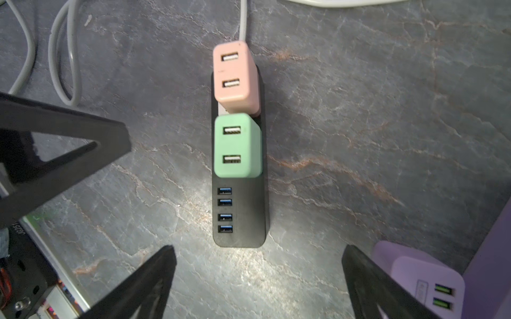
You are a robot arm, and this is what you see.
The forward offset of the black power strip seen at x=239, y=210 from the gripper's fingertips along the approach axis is 6.1 cm.
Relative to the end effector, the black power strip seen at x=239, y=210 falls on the left.
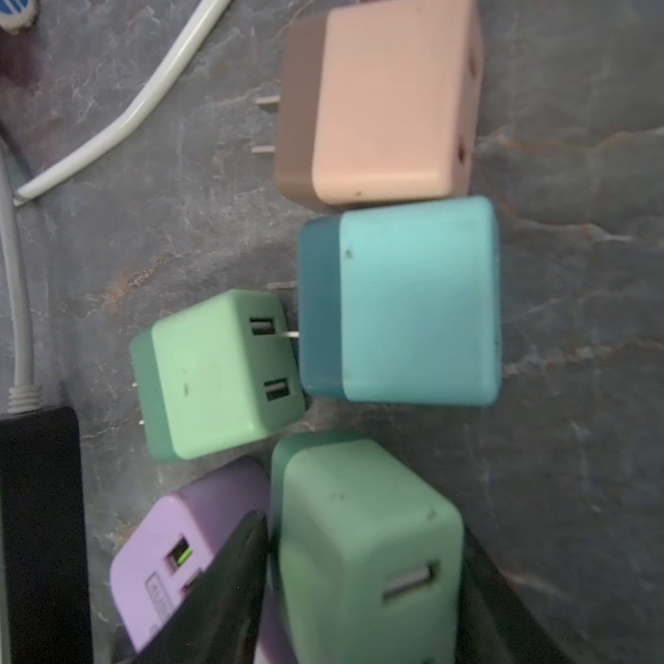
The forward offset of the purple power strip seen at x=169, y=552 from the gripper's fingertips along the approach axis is 0.7 cm.
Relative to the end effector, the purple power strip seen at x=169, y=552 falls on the left.
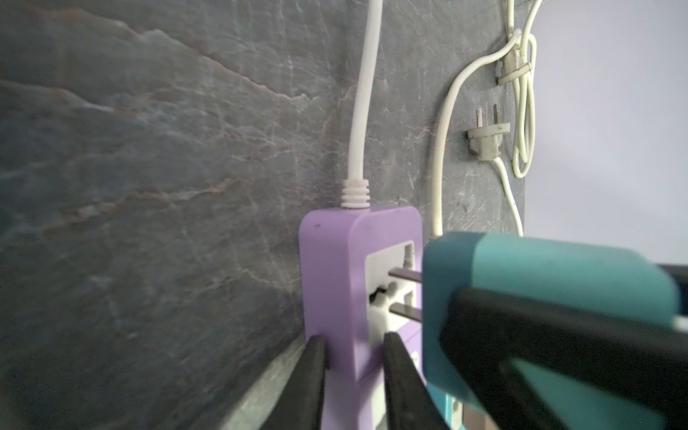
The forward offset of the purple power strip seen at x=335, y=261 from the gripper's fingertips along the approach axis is 0.9 cm.
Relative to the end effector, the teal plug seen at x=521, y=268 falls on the right.
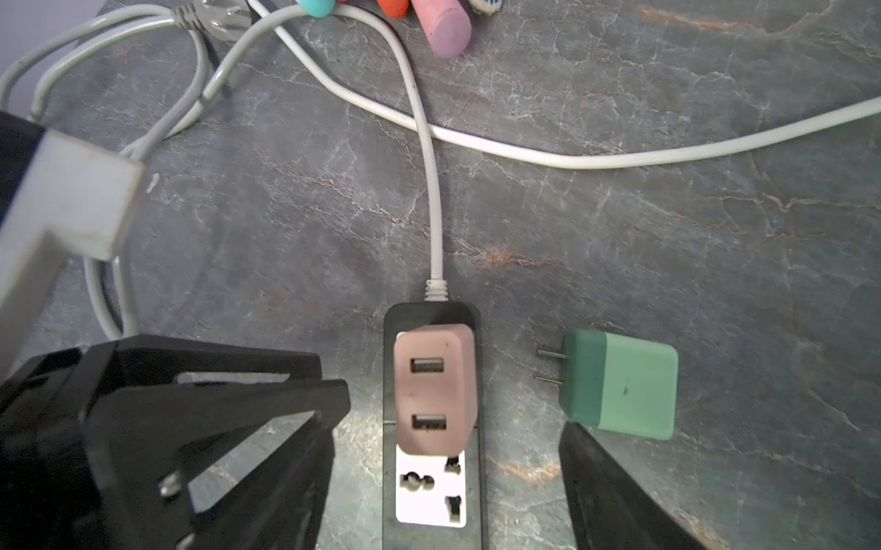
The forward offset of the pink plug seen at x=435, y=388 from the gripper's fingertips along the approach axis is 1.8 cm.
